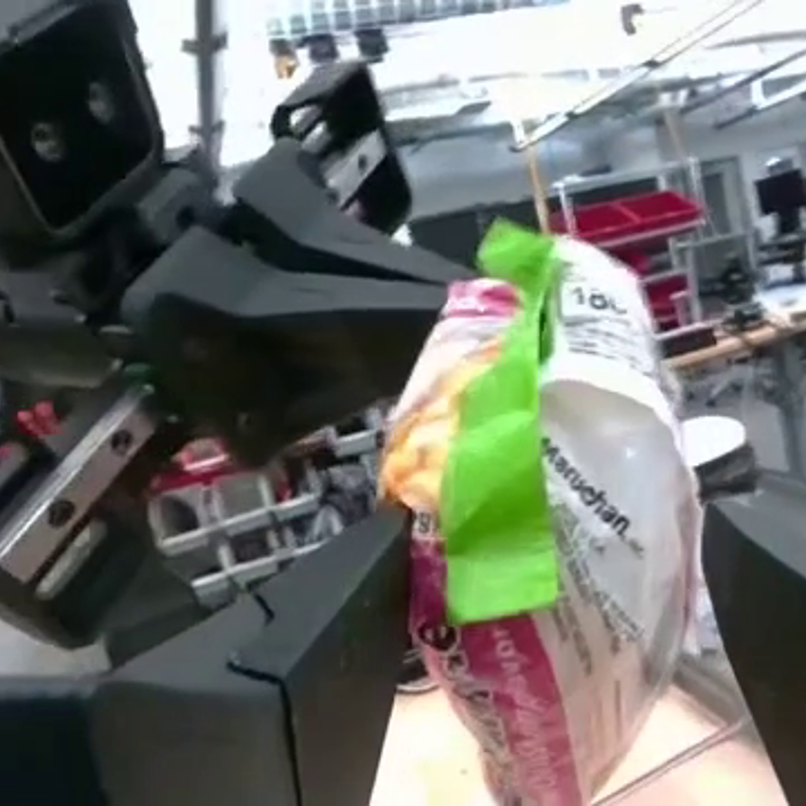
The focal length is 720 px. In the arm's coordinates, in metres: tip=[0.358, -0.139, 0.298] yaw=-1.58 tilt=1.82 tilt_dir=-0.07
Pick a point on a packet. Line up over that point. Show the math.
Packet: at (549, 504)
Where the gripper would land: (559, 534)
Offset right in the picture: about -0.001 m
Offset up in the picture: about -0.013 m (measured parallel to the ground, though from here the point appears above the landing spot)
Picture right, in the arm's axes = (cos(yaw), sin(yaw)) = (cos(-1.58), sin(-1.58)) = (-0.009, -1.000)
Picture up, in the arm's axes = (-sin(yaw), cos(yaw)) = (1.000, -0.009)
Move = offset right * picture right + offset up * picture up = -0.001 * (-0.009, -1.000) + (-0.013) * (1.000, -0.009) = (-0.013, 0.001) m
Goal = tip + move = (0.358, -0.139) + (-0.013, 0.001) = (0.345, -0.138) m
Length of the move = sqrt((-0.013)^2 + 0.001^2) = 0.013 m
Already lined up (within 0.02 m)? 0.013 < 0.02, so yes
